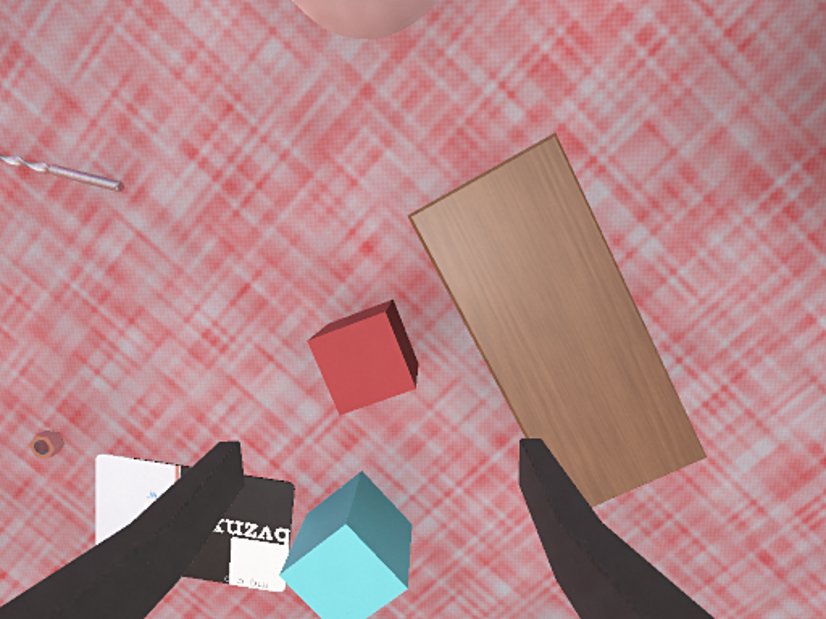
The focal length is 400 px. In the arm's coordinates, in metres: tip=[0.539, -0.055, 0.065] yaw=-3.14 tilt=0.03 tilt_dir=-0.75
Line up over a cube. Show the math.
Cube: pixel (365, 357)
Where the gripper would land: (396, 390)
Gap right in the image ~ -0.010 m
Gap up in the image ~ 0.012 m
Image right, in the arm's axes = (cos(yaw), sin(yaw)) = (cos(-3.14), sin(-3.14)) = (-1.000, -0.002)
Image up, in the arm's axes = (-sin(yaw), cos(yaw)) = (0.002, -1.000)
Move = gap right * image right + gap up * image up = -0.010 * (-1.000, -0.002) + 0.012 * (0.002, -1.000) = (0.010, -0.012) m
Goal = tip + move = (0.539, -0.055) + (0.010, -0.012) = (0.549, -0.067) m
Length of the move = sqrt(0.010**2 + (-0.012)**2) = 0.016 m
Lined up already (within 0.02 m)? 0.016 < 0.02, so yes
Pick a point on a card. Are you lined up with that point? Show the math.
Card: pixel (237, 539)
Where the gripper would land: (396, 390)
Gap right in the image ~ -0.074 m
Gap up in the image ~ -0.078 m
Image right, in the arm's axes = (cos(yaw), sin(yaw)) = (cos(-3.14), sin(-3.14)) = (-1.000, -0.002)
Image up, in the arm's axes = (-sin(yaw), cos(yaw)) = (0.002, -1.000)
Move = gap right * image right + gap up * image up = -0.074 * (-1.000, -0.002) + (-0.078) * (0.002, -1.000) = (0.074, 0.078) m
Goal = tip + move = (0.539, -0.055) + (0.074, 0.078) = (0.613, 0.023) m
Length of the move = sqrt(0.074**2 + 0.078**2) = 0.108 m
Lined up (within 0.02 m)? 0.108 >= 0.02, so no
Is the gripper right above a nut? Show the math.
Nut: pixel (42, 447)
Where the gripper would land: (396, 390)
Gap right in the image ~ -0.153 m
Gap up in the image ~ -0.034 m
Image right, in the arm's axes = (cos(yaw), sin(yaw)) = (cos(-3.14), sin(-3.14)) = (-1.000, -0.002)
Image up, in the arm's axes = (-sin(yaw), cos(yaw)) = (0.002, -1.000)
Move = gap right * image right + gap up * image up = -0.153 * (-1.000, -0.002) + (-0.034) * (0.002, -1.000) = (0.153, 0.034) m
Goal = tip + move = (0.539, -0.055) + (0.153, 0.034) = (0.692, -0.021) m
Length of the move = sqrt(0.153**2 + 0.034**2) = 0.157 m
Lined up (within 0.02 m)? 0.157 >= 0.02, so no
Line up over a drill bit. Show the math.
Drill bit: pixel (65, 173)
Where the gripper would land: (396, 390)
Gap right in the image ~ -0.123 m
Gap up in the image ~ 0.076 m
Image right, in the arm's axes = (cos(yaw), sin(yaw)) = (cos(-3.14), sin(-3.14)) = (-1.000, -0.002)
Image up, in the arm's axes = (-sin(yaw), cos(yaw)) = (0.002, -1.000)
Move = gap right * image right + gap up * image up = -0.123 * (-1.000, -0.002) + 0.076 * (0.002, -1.000) = (0.123, -0.076) m
Goal = tip + move = (0.539, -0.055) + (0.123, -0.076) = (0.662, -0.131) m
Length of the move = sqrt(0.123**2 + (-0.076)**2) = 0.145 m
Lined up already (within 0.02 m)? 0.145 >= 0.02, so no
